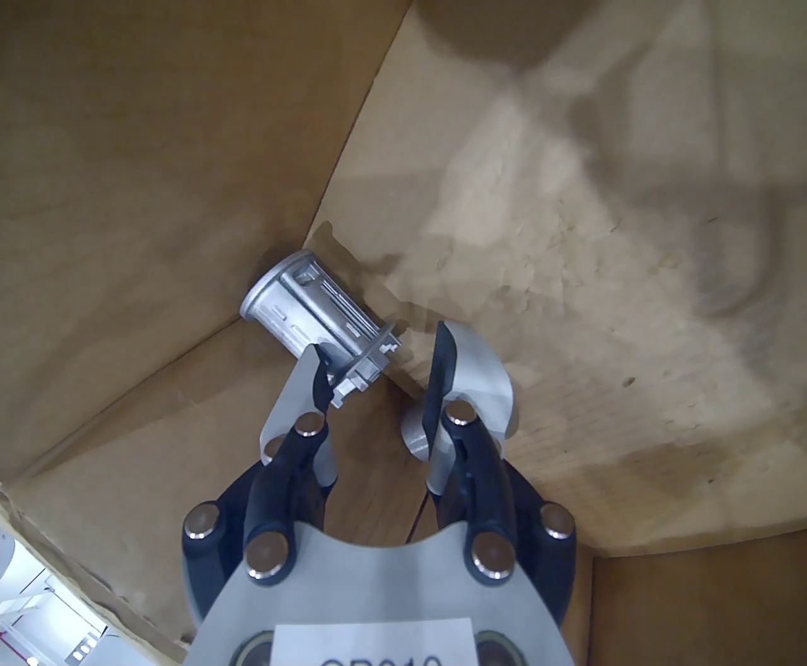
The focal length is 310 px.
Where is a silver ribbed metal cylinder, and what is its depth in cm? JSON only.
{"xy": [316, 311], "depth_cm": 12.8}
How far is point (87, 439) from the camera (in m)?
0.107
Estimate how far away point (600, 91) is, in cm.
8.3
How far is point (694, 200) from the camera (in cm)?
8.7
